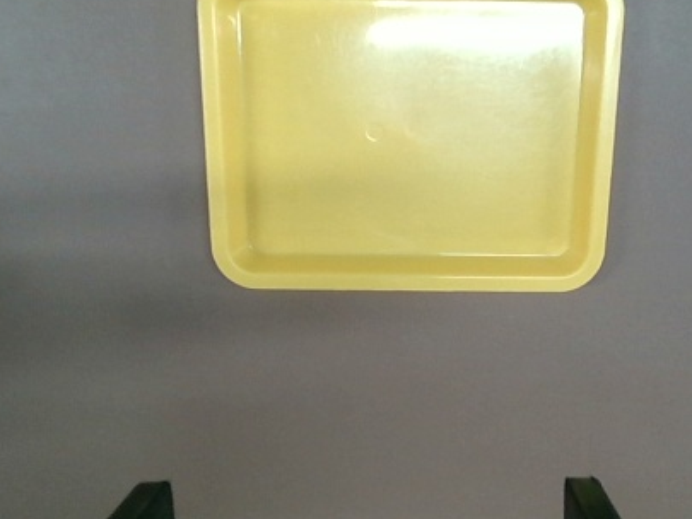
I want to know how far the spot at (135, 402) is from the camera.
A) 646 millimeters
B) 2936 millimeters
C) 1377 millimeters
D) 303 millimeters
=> A)
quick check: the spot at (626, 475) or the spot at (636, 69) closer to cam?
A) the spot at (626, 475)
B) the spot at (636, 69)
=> B)
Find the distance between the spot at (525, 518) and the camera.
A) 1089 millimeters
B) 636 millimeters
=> B)
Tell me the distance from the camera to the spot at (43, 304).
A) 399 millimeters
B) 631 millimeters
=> B)
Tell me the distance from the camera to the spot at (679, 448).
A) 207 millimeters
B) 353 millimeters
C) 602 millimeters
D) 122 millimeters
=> C)
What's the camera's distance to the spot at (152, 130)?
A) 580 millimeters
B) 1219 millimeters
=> A)
